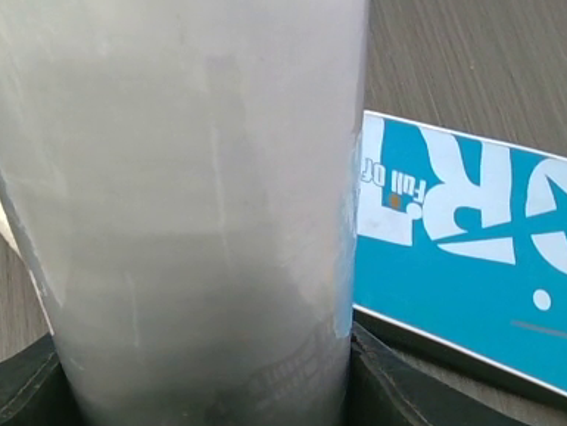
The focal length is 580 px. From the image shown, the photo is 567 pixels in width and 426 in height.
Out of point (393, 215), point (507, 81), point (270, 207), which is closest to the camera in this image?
point (270, 207)

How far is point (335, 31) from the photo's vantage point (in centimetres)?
7.4

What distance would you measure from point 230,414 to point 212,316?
2.1 cm

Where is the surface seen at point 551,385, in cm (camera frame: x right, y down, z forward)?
(18.5, 12.0, 40.8)

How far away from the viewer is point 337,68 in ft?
0.25

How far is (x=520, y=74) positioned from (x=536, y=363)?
278mm

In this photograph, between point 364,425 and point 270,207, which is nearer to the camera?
point 270,207

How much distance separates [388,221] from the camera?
427 millimetres

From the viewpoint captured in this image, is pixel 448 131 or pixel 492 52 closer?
pixel 448 131

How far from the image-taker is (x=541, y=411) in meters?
0.42

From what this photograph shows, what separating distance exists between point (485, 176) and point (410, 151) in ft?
0.22

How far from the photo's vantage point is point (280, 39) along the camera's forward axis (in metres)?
0.07

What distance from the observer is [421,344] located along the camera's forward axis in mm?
395

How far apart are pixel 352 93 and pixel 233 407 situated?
0.05 m

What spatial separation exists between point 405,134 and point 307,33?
1.311 ft

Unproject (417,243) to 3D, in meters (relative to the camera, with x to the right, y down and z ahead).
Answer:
(0.096, 0.023, 0.429)

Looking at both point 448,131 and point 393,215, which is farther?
point 448,131

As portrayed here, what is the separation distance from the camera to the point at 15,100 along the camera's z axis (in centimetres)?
6.6

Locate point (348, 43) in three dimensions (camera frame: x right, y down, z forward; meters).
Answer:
(0.008, -0.022, 0.078)

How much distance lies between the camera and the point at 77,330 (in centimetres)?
8.6

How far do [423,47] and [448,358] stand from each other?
0.28m

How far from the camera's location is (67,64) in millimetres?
62

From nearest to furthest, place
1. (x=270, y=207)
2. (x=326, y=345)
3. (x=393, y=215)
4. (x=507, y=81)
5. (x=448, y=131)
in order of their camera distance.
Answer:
1. (x=270, y=207)
2. (x=326, y=345)
3. (x=393, y=215)
4. (x=448, y=131)
5. (x=507, y=81)
